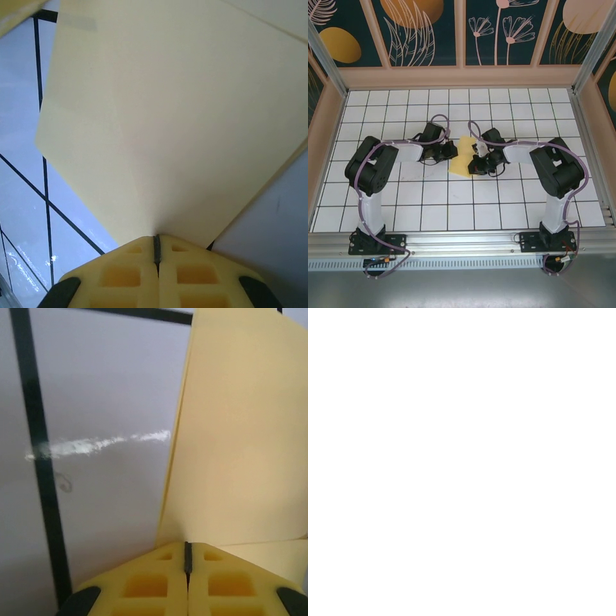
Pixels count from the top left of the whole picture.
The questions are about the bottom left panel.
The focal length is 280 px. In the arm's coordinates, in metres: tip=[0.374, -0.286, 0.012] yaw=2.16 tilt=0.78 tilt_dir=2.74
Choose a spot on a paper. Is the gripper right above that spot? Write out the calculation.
Paper: pixel (249, 424)
Spot straight below the gripper: (182, 553)
Error right in the picture ≈ 0.032 m
Error up in the picture ≈ 0.045 m
Picture right, in the arm's axes = (cos(yaw), sin(yaw)) = (cos(2.16), sin(2.16)) = (-0.556, 0.831)
Picture up, in the arm's axes = (-sin(yaw), cos(yaw)) = (-0.831, -0.556)
Move = error right × picture right + error up × picture up = 0.032 × (-0.556, 0.831) + 0.045 × (-0.831, -0.556) = (-0.055, 0.002) m
Target = tip + move = (0.374, -0.286) + (-0.055, 0.002) = (0.319, -0.284) m
Distance to move = √((-0.055)² + 0.002²) = 0.055 m
Lined up (within 0.02 m)? 0.055 ≥ 0.02, so no
